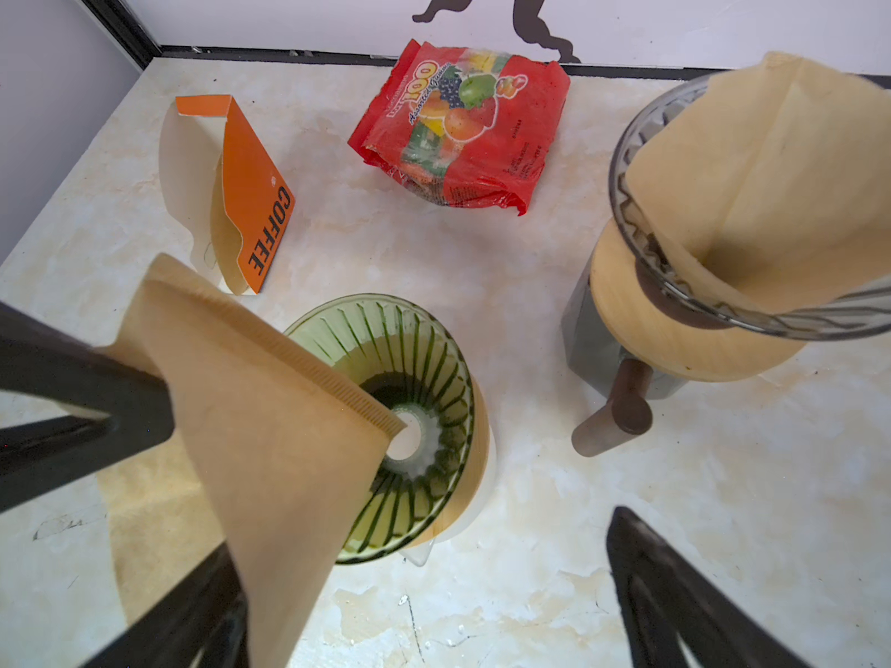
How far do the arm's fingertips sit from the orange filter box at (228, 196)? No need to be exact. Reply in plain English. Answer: 30 cm.
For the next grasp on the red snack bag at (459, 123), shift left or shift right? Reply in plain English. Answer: right
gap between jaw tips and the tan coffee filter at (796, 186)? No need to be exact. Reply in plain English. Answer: It's 19 cm.
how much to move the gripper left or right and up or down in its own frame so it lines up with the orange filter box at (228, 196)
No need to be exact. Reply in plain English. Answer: It's 17 cm left and 3 cm up in the gripper's frame.
